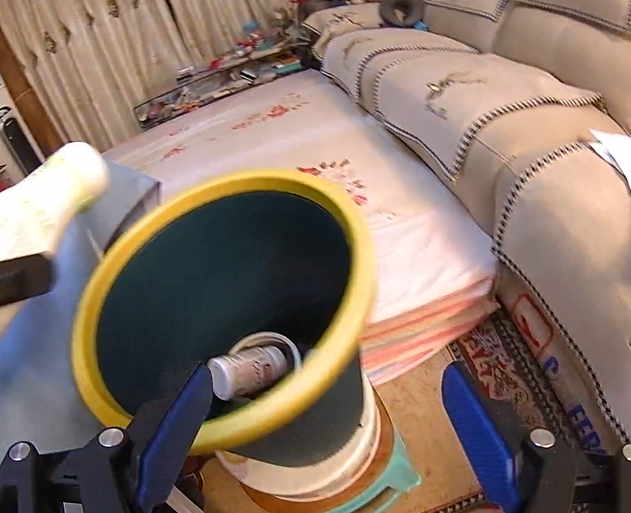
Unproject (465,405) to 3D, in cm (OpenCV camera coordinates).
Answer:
(4.4, 4.4, 9.0)

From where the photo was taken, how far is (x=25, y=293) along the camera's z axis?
11.1cm

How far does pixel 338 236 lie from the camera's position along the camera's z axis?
0.824 feet

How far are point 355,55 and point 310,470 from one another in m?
1.483

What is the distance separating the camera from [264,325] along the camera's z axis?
0.412 metres

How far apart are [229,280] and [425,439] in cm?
62.1

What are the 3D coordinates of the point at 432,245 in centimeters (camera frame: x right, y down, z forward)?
(28.6, -2.9, 82.7)

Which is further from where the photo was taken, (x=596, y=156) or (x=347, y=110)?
(x=347, y=110)

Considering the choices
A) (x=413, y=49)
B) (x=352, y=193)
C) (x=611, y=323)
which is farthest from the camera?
(x=413, y=49)

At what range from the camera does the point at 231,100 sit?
80.67 inches

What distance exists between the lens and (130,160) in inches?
72.12

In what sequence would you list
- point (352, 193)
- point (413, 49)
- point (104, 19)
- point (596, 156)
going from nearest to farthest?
point (596, 156) → point (352, 193) → point (413, 49) → point (104, 19)

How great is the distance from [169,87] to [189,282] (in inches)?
101.26

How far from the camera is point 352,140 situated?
129.5 centimetres

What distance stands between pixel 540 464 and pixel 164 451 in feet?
0.296

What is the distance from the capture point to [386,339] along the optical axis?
0.768 metres

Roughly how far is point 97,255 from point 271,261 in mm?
215

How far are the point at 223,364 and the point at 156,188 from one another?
0.291 metres

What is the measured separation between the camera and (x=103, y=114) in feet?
7.389

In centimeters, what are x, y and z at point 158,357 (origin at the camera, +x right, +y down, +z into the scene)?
(-14.9, 9.4, 29.7)

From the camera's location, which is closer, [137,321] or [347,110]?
[137,321]

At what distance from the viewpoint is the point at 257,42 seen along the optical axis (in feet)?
7.084

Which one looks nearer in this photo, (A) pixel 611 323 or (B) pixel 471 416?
(B) pixel 471 416
